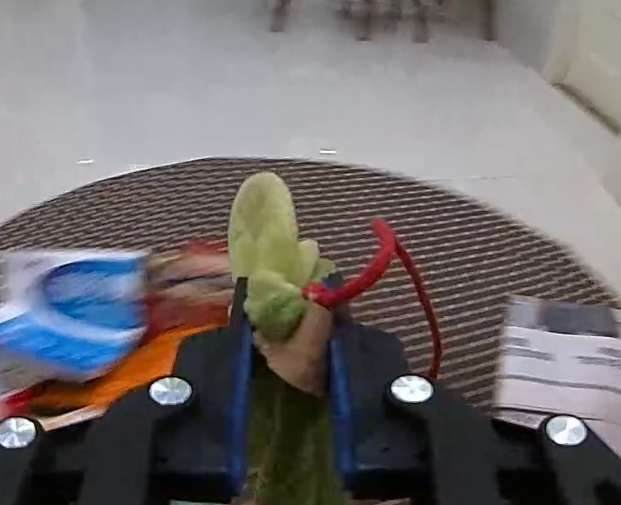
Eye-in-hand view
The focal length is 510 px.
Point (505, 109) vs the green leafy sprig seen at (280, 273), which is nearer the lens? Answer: the green leafy sprig seen at (280, 273)
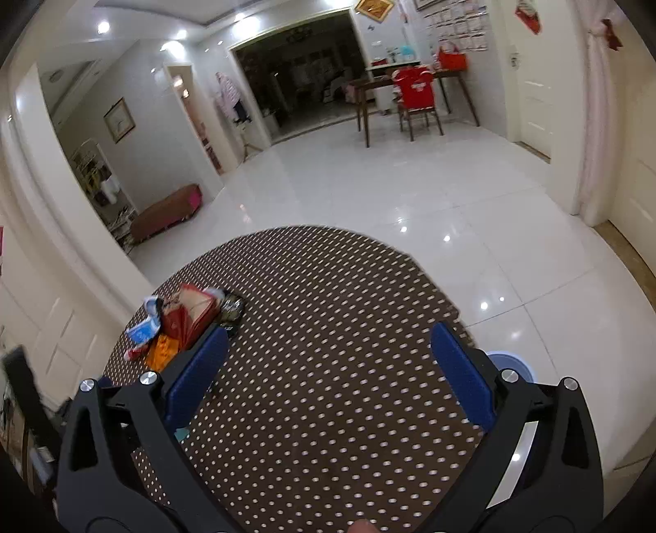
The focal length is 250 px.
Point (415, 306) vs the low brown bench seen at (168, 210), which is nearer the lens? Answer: point (415, 306)
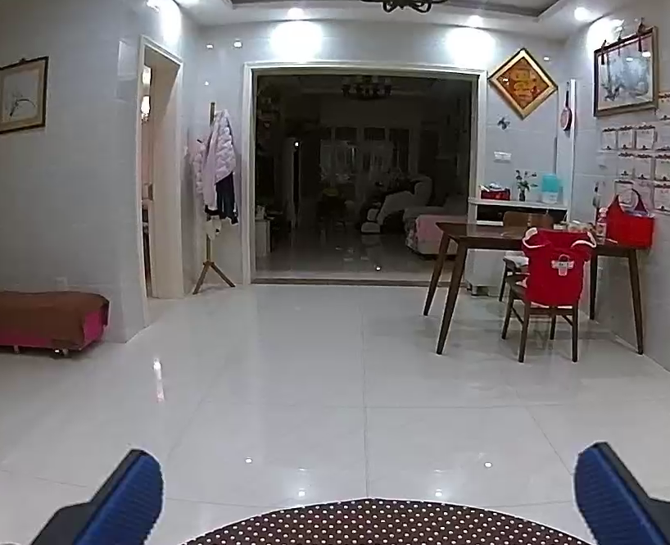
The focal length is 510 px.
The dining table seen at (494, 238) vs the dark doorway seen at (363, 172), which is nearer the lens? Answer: the dining table
